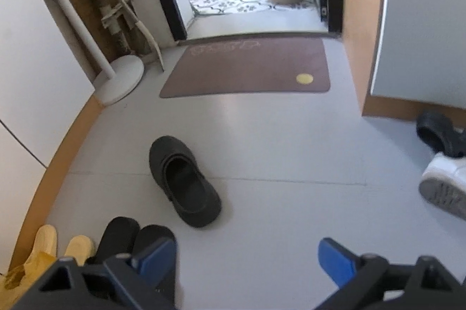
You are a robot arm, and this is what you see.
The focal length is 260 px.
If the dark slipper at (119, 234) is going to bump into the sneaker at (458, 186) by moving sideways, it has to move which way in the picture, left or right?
right
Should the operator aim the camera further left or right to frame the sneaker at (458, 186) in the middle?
right
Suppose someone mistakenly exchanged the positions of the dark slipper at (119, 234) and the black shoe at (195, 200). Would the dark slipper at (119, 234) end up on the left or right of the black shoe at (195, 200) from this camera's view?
right
